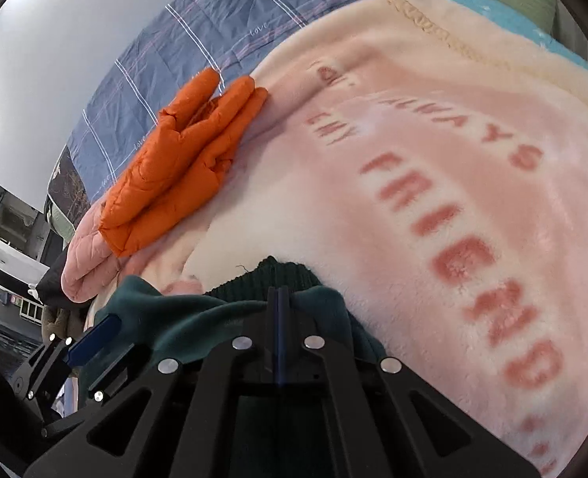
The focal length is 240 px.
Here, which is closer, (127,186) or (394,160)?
(394,160)

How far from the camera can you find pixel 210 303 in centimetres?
14.0

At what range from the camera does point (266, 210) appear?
195 mm

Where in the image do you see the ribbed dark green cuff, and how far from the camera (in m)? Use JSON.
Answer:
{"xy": [282, 273], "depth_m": 0.146}

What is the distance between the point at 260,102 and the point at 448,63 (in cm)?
29.5

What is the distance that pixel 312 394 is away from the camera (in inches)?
2.68

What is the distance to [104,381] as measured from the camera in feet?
0.291

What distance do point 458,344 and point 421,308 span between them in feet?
0.090

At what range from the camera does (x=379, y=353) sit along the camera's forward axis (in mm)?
99

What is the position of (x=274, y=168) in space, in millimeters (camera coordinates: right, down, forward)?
(-19, -69, 227)

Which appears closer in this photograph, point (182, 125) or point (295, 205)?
point (295, 205)

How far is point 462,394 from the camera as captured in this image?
2.91 inches

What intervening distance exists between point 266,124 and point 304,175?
206mm

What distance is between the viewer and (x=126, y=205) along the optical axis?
0.234 meters

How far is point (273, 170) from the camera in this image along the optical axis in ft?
0.738

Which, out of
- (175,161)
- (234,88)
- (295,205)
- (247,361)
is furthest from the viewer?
(234,88)

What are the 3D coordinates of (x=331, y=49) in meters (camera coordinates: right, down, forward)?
(0.070, -0.331, 0.324)
